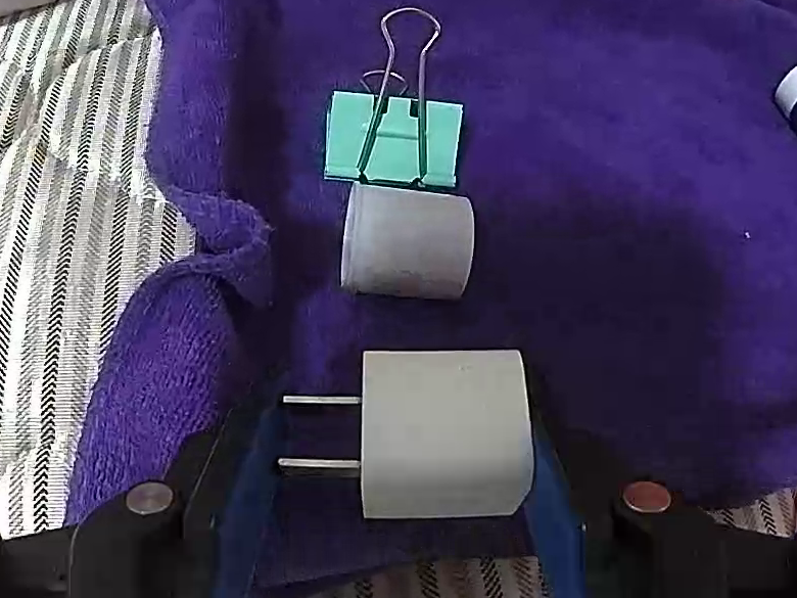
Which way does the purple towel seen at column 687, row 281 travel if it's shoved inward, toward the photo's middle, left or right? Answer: Left.
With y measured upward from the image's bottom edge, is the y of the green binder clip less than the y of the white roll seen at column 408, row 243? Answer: No.
